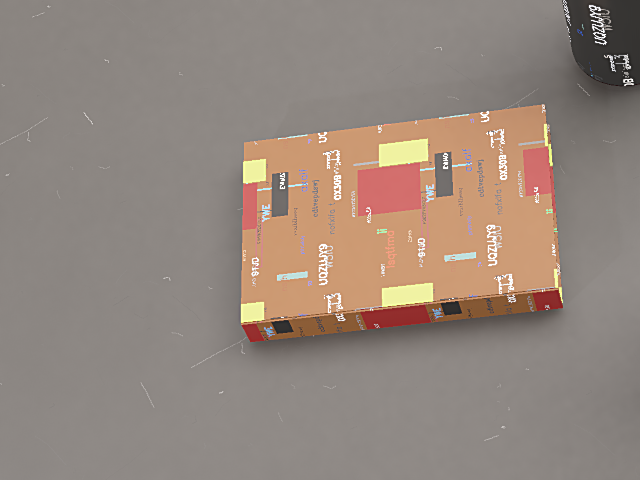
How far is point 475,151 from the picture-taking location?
1.19 meters

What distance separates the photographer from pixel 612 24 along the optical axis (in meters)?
1.17

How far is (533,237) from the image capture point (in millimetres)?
1156

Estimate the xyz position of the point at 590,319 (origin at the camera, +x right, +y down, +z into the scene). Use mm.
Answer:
(148, 44, 1148)

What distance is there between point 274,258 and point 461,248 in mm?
107

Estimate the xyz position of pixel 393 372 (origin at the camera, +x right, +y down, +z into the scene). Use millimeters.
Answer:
(41, 73, 1158)

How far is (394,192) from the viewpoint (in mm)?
1191

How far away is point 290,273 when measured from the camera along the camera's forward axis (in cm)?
117.9

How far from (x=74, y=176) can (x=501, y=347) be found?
29.5 centimetres

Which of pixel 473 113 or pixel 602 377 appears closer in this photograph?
pixel 602 377

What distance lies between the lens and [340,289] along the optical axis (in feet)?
3.83

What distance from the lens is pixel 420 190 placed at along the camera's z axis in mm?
1188

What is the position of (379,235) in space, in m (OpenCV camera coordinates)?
(0.034, -0.003, 1.179)

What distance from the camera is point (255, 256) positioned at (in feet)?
3.90

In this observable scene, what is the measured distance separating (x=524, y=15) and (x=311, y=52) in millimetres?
132

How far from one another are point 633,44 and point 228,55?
26.0 cm

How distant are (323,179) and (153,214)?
0.11 meters

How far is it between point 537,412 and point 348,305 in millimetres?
121

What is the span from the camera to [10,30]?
1.34m
